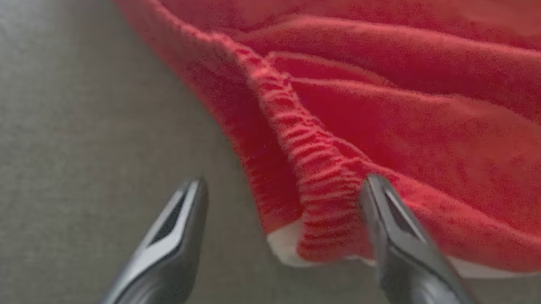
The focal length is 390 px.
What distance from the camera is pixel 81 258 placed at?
0.377ft

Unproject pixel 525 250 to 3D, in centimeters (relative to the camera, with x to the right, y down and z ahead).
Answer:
(8.9, 3.4, 13.4)

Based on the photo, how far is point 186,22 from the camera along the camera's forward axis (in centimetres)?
14.8

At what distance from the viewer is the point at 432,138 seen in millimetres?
145

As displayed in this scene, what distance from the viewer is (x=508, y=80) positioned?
0.523ft

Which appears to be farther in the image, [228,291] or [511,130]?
[511,130]

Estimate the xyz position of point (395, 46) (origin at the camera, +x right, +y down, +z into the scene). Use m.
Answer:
(0.050, -0.042, 0.152)

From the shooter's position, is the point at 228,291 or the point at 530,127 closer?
the point at 228,291

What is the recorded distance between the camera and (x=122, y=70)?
14.9cm

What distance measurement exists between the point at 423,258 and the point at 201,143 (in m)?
0.086

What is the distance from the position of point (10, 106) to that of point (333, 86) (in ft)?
0.369

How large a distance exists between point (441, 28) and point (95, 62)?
14.8 cm

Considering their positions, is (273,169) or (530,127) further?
(530,127)

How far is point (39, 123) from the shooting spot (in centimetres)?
13.2

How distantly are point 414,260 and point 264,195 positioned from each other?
6.0 centimetres

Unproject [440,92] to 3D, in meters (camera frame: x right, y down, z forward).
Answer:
(0.071, -0.025, 0.159)

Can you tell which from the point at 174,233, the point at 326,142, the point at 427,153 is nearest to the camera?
the point at 174,233

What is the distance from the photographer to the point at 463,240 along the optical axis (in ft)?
0.424

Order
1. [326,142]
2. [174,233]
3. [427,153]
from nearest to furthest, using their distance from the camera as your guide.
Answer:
[174,233] → [326,142] → [427,153]

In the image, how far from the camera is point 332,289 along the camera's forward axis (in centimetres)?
12.7

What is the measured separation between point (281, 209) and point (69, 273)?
64 mm

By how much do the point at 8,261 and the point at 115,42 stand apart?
8.8 cm

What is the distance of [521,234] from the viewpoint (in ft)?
0.449
